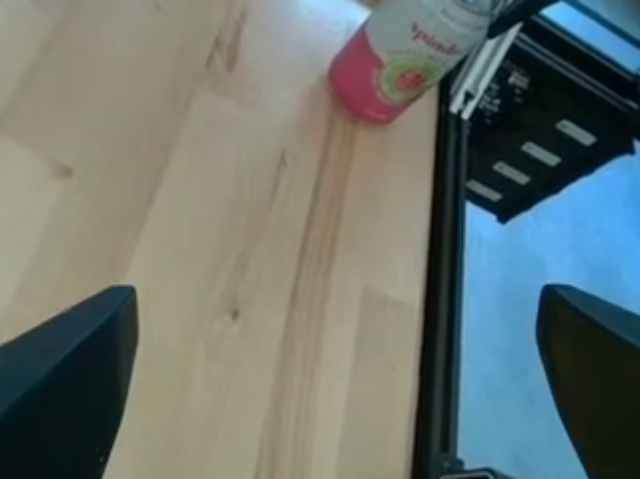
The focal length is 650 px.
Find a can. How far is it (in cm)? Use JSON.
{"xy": [422, 29], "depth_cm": 41.2}
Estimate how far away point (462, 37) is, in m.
0.41
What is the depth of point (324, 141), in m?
0.46
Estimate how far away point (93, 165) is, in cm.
36.5
